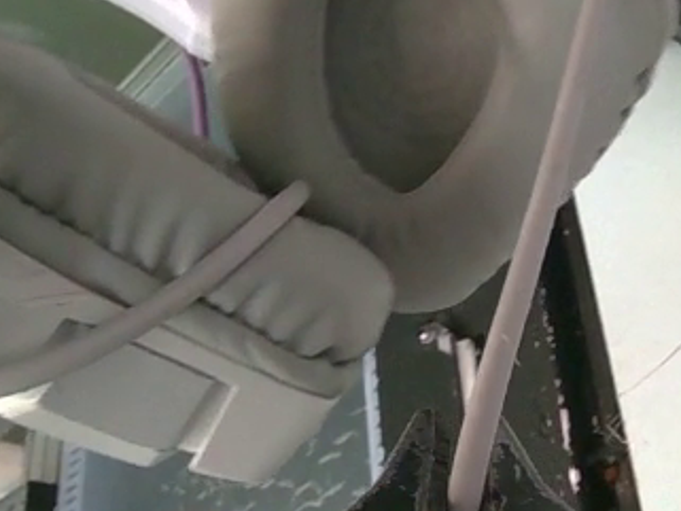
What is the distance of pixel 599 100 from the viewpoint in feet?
0.549

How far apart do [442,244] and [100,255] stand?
0.231 ft

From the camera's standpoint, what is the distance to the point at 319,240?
191 millimetres

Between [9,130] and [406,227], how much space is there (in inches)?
3.19

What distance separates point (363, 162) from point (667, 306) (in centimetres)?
22.7

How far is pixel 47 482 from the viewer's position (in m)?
0.792

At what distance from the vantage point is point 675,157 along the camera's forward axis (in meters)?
0.404

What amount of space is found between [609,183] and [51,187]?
32.0 centimetres

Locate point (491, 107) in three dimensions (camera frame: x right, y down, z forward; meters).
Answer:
(0.031, -0.030, 0.185)

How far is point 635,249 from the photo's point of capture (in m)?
0.406

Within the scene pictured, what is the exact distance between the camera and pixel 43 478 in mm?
802

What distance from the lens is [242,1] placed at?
19.6cm

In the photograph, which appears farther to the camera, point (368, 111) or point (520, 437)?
point (520, 437)

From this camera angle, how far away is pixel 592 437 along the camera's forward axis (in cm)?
39.6

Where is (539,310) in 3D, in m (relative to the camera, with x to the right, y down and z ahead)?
(0.098, 0.027, 0.437)

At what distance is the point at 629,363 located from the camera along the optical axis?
0.388 metres

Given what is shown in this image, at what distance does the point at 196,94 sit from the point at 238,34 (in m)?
0.640

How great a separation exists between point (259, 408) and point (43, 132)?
2.66 inches

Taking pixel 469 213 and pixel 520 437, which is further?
pixel 520 437

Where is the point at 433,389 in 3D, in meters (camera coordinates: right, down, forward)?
(0.050, 0.070, 0.474)
